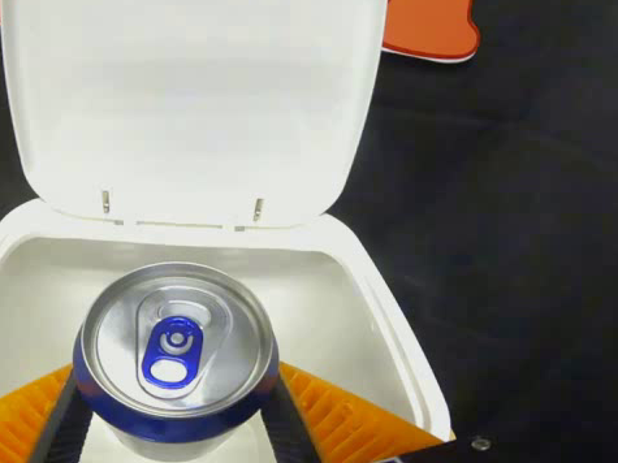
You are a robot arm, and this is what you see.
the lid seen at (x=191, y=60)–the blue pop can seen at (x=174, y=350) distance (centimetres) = 14.2
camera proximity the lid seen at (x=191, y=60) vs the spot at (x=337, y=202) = lid seen at (x=191, y=60)
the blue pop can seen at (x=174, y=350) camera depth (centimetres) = 10.7
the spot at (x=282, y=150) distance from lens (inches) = 8.4
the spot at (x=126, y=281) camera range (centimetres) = 11.3
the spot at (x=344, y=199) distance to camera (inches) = 20.5
